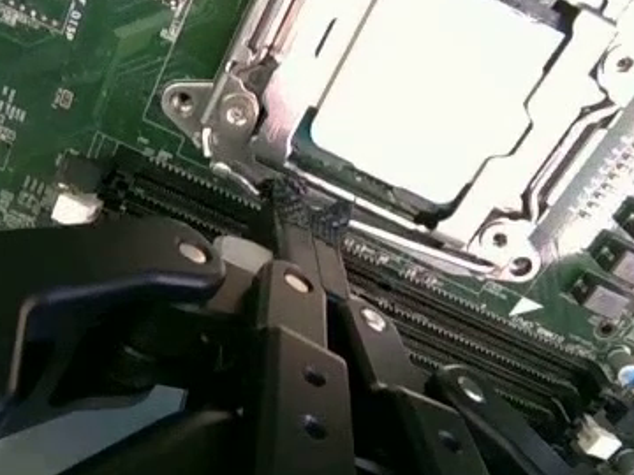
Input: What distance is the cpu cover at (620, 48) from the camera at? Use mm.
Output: roughly 157 millimetres
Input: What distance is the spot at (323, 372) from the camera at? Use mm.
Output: roughly 95 millimetres
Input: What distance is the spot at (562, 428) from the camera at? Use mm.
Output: roughly 192 millimetres
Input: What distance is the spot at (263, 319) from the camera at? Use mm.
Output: roughly 103 millimetres
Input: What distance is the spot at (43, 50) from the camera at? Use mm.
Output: roughly 155 millimetres
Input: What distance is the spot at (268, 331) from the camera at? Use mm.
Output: roughly 99 millimetres
